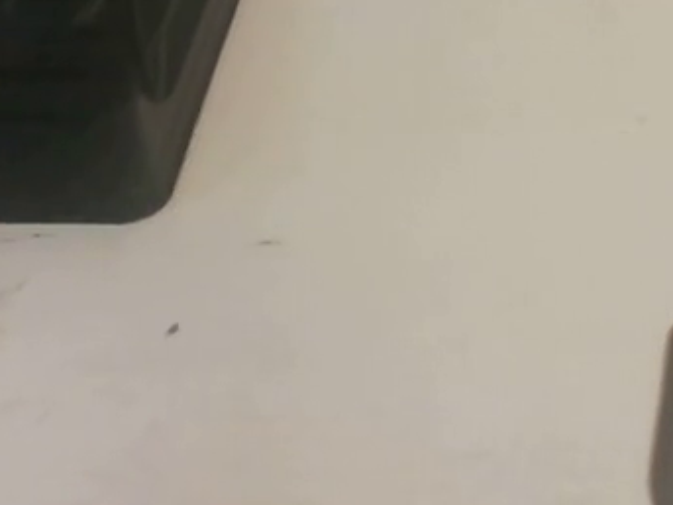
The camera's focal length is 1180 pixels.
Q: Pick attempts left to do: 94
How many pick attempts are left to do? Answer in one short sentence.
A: There are 94 pick attempts left to do.
Q: Measured from the camera, is the point at (x=609, y=260) farther than the worktop near (x=501, y=87)? (yes/no)
A: No
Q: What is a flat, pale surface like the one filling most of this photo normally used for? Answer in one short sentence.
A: It is normally used for resting things on.
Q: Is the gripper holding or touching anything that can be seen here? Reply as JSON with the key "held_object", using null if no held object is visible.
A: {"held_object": null}
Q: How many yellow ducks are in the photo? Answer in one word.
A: Zero
Q: depth check: the point at (x=513, y=136) vs the point at (x=114, y=362), which is farther
Reply in plain English.
A: It would be the point at (x=513, y=136).
Q: distance from camera to the spot near (x=71, y=107)? In m, please. Reply in plain English.
A: Approximately 0.402 meters.
